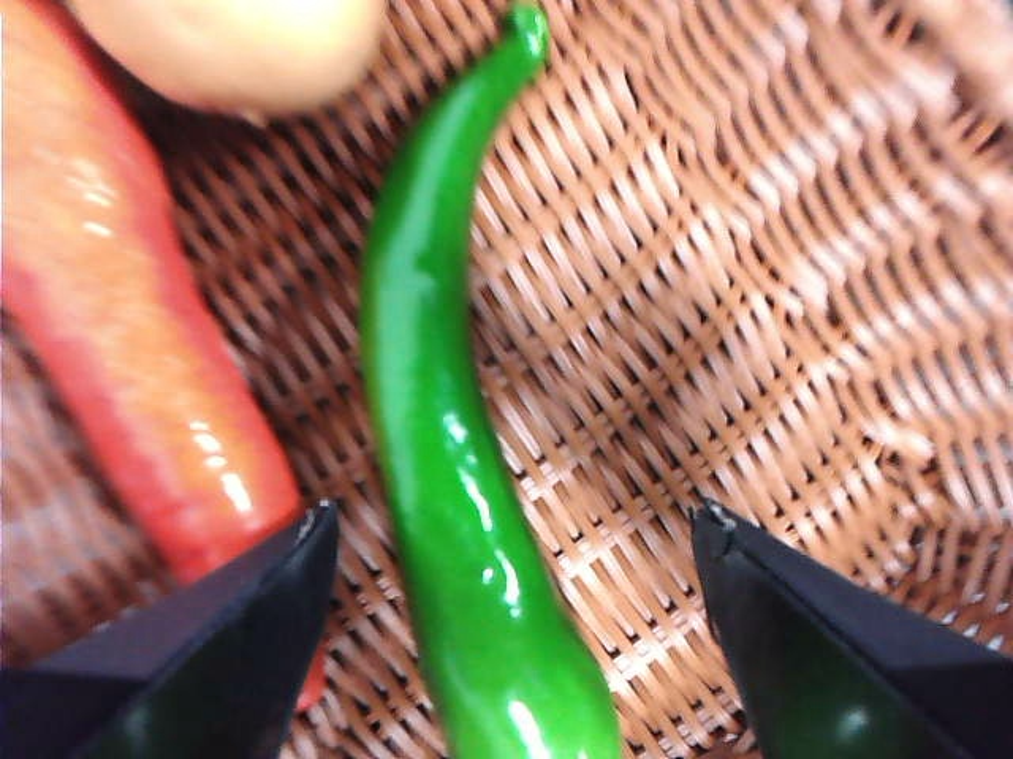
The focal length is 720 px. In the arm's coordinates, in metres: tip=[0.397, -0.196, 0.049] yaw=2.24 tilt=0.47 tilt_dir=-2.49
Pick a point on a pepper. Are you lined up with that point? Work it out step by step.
Pepper: pixel (436, 429)
Where the gripper would land: (517, 522)
Offset right in the image: about -0.016 m
Offset up in the image: about 0.019 m
Image right, in the arm's axes = (cos(yaw), sin(yaw)) = (cos(2.24), sin(2.24)) = (-0.620, 0.784)
Image up, in the arm's axes = (-sin(yaw), cos(yaw)) = (-0.784, -0.620)
Move = offset right * image right + offset up * image up = -0.016 * (-0.620, 0.784) + 0.019 * (-0.784, -0.620) = (-0.005, -0.024) m
Goal = tip + move = (0.397, -0.196) + (-0.005, -0.024) = (0.392, -0.220) m
Length of the move = sqrt((-0.005)^2 + (-0.024)^2) = 0.025 m
Lined up (within 0.02 m)? 0.025 >= 0.02, so no
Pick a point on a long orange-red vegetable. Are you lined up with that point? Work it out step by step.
Long orange-red vegetable: pixel (128, 317)
Where the gripper would land: (517, 522)
Offset right in the image: about -0.071 m
Offset up in the image: about 0.039 m
Image right, in the arm's axes = (cos(yaw), sin(yaw)) = (cos(2.24), sin(2.24)) = (-0.620, 0.784)
Image up, in the arm's axes = (-sin(yaw), cos(yaw)) = (-0.784, -0.620)
Move = offset right * image right + offset up * image up = -0.071 * (-0.620, 0.784) + 0.039 * (-0.784, -0.620) = (0.013, -0.080) m
Goal = tip + move = (0.397, -0.196) + (0.013, -0.080) = (0.410, -0.276) m
Length of the move = sqrt(0.013^2 + (-0.080)^2) = 0.081 m
Lined up (within 0.02 m)? 0.081 >= 0.02, so no
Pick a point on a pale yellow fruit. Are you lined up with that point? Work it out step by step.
Pale yellow fruit: pixel (239, 38)
Where the gripper would land: (517, 522)
Offset right in the image: about -0.048 m
Offset up in the image: about 0.085 m
Image right, in the arm's axes = (cos(yaw), sin(yaw)) = (cos(2.24), sin(2.24)) = (-0.620, 0.784)
Image up, in the arm's axes = (-sin(yaw), cos(yaw)) = (-0.784, -0.620)
Move = offset right * image right + offset up * image up = -0.048 * (-0.620, 0.784) + 0.085 * (-0.784, -0.620) = (-0.037, -0.090) m
Goal = tip + move = (0.397, -0.196) + (-0.037, -0.090) = (0.360, -0.286) m
Length of the move = sqrt((-0.037)^2 + (-0.090)^2) = 0.097 m
Lined up (within 0.02 m)? 0.097 >= 0.02, so no
